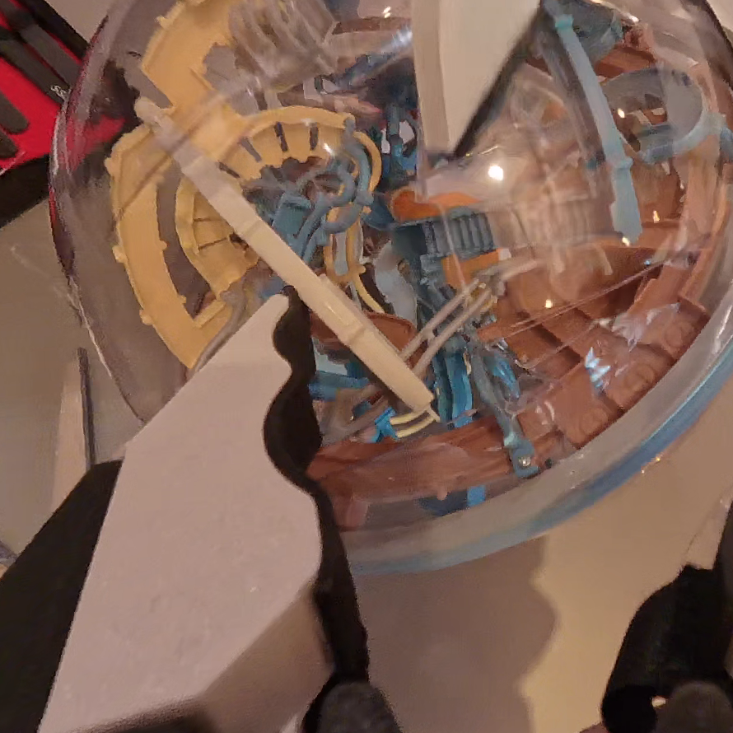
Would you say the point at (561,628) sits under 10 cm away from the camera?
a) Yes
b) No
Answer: b)
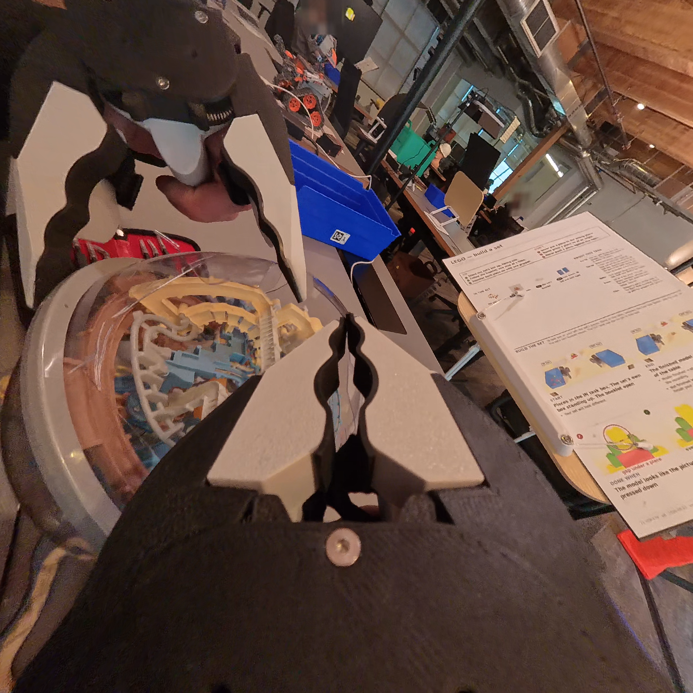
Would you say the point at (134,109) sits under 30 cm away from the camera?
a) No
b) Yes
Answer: b)
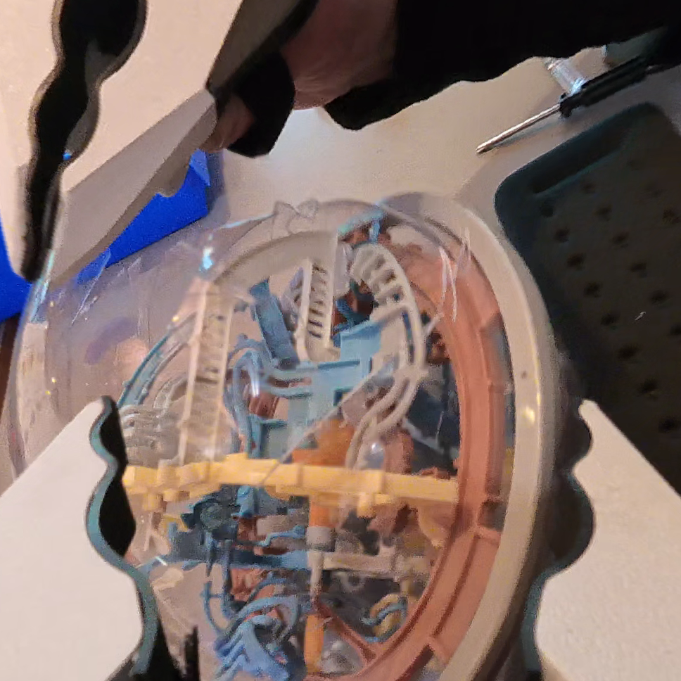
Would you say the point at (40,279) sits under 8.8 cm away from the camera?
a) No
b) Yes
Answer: a)
